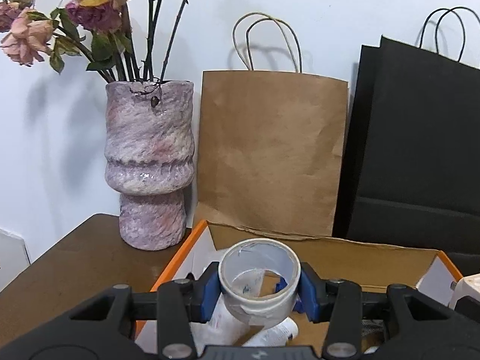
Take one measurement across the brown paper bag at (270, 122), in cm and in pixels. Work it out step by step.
Real size ≈ 20.3 cm
Endpoints: (200, 115), (344, 131)
Size in pixels = √((344 - 200)² + (131 - 115)²) = 145 px
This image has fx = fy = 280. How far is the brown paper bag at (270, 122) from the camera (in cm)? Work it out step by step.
Depth = focal length · real size / size in pixels = 280 · 20.3 / 145 = 39.2 cm
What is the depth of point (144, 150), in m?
0.322
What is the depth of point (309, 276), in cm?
12.3
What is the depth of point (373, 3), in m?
0.331
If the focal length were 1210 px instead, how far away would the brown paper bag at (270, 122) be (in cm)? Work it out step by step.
Depth = focal length · real size / size in pixels = 1210 · 20.3 / 145 = 169.4 cm
